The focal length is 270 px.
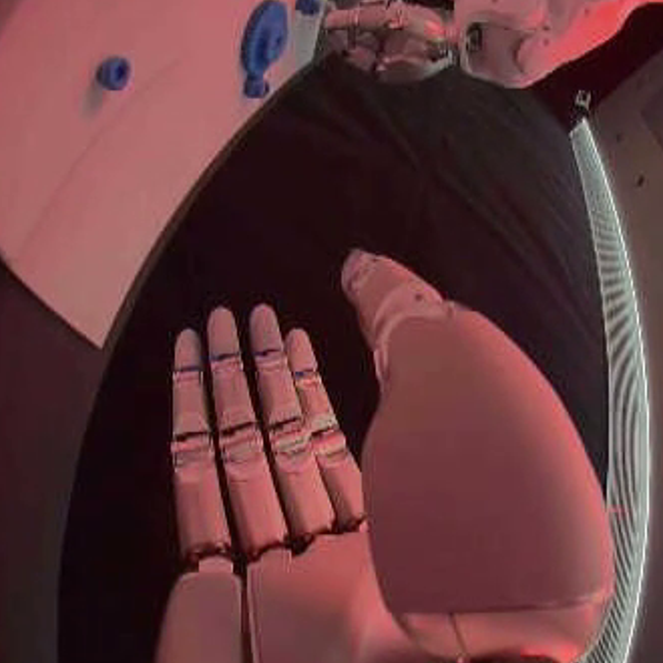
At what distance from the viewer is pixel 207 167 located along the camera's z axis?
0.254 m

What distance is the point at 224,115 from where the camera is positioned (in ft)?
0.761

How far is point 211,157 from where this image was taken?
252 mm

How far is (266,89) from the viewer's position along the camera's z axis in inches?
9.61

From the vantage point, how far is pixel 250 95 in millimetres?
242

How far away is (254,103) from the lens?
0.882 feet
